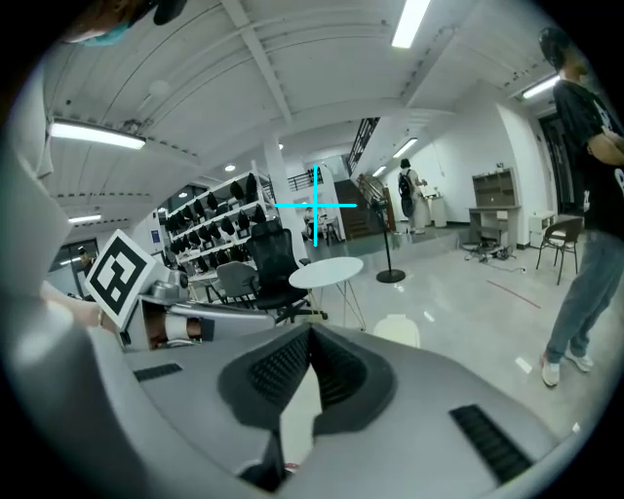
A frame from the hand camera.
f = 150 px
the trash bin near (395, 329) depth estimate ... 2 ft
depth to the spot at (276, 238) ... 5 ft
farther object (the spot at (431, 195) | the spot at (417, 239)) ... the spot at (431, 195)
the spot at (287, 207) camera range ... 7 ft
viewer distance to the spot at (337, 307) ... 5 ft
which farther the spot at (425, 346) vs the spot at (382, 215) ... the spot at (382, 215)
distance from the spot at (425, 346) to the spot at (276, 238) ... 5 ft
